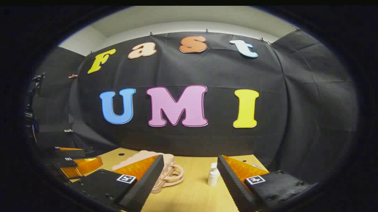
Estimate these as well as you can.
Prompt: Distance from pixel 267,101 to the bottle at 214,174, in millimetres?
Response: Measured point to point, the bottle at 214,174 and pixel 267,101 are 591 mm apart.

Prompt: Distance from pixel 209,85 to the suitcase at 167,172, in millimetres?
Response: Measured point to point, the suitcase at 167,172 and pixel 209,85 are 521 mm apart.

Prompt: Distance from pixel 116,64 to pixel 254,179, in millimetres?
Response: Measured point to point, pixel 254,179 and pixel 116,64 are 965 mm apart.

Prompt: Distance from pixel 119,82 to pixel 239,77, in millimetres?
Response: Measured point to point, pixel 239,77 and pixel 119,82 are 803 mm apart.

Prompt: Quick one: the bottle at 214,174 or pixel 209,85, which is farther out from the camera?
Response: As for pixel 209,85 and the bottle at 214,174, the farther away is pixel 209,85.

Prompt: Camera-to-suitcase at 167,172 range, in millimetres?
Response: Measured from the camera, the suitcase at 167,172 is 321 mm away.

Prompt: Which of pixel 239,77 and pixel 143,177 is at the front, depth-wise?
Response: Pixel 239,77 and pixel 143,177 differ in depth, and the closer of them is pixel 143,177.

